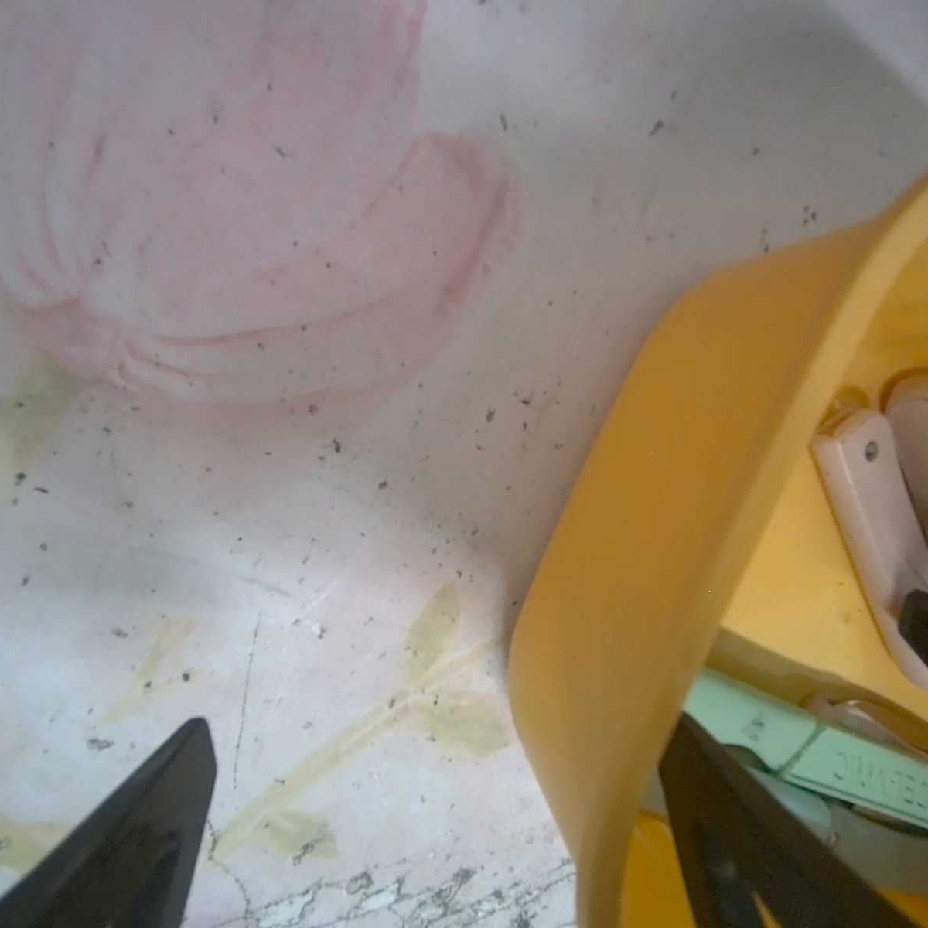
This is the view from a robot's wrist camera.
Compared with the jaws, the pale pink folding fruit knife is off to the right.
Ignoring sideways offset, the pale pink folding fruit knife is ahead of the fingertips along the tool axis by 6.0 cm.
